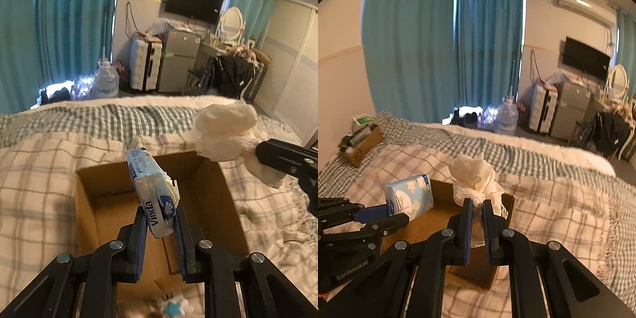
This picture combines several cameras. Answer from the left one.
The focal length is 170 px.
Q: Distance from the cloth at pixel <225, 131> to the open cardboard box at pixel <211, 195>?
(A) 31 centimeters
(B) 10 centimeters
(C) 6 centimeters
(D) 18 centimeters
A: (D)
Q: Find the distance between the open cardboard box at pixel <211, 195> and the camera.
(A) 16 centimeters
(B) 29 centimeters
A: (B)
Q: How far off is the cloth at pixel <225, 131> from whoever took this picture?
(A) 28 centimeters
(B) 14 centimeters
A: (B)
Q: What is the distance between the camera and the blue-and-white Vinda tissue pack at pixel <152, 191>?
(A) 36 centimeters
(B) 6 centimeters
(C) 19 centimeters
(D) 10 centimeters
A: (D)
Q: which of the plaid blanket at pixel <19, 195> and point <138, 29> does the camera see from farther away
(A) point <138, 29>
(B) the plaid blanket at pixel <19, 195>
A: (A)
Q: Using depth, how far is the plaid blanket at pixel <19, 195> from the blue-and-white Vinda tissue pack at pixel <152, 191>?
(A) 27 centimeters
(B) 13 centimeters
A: (A)
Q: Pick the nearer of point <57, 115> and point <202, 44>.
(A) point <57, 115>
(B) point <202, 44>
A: (A)
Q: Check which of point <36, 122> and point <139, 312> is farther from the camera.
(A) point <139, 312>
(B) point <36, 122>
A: (B)
